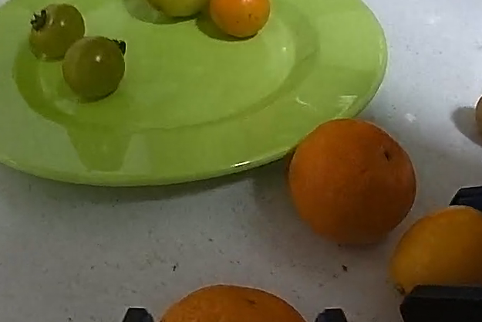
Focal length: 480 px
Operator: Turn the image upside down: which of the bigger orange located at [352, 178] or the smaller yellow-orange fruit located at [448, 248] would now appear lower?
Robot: the bigger orange
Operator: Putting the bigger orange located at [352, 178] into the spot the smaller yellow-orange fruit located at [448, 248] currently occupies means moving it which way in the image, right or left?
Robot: right
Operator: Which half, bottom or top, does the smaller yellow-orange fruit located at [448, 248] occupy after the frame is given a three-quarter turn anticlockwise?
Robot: bottom
